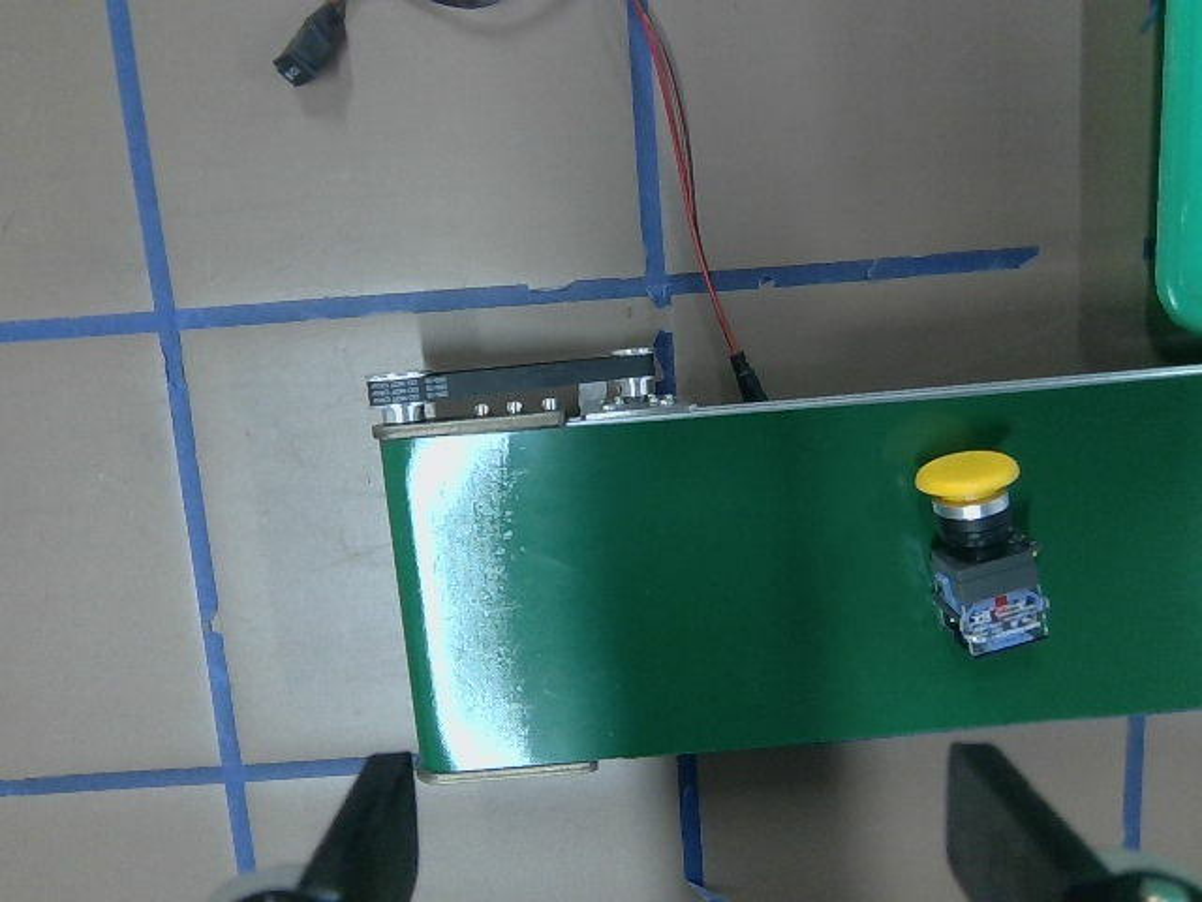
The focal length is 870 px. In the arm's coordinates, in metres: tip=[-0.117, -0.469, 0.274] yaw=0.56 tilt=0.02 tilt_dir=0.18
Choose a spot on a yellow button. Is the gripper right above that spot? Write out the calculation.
Yellow button: at (966, 478)
Spot straight below the gripper: (629, 531)
Offset right in the image ≈ 0.134 m
Offset up in the image ≈ 0.022 m
Image right, in the arm's axes = (cos(yaw), sin(yaw)) = (cos(0.56), sin(0.56)) = (0.847, 0.531)
Image up, in the arm's axes = (-sin(yaw), cos(yaw)) = (-0.531, 0.847)
Move = offset right × image right + offset up × image up = 0.134 × (0.847, 0.531) + 0.022 × (-0.531, 0.847) = (0.102, 0.090) m
New position = tip + move = (-0.117, -0.469) + (0.102, 0.090) = (-0.015, -0.379) m
Length of the move = √(0.102² + 0.090²) = 0.136 m
Lined up (within 0.02 m)? 0.136 ≥ 0.02, so no
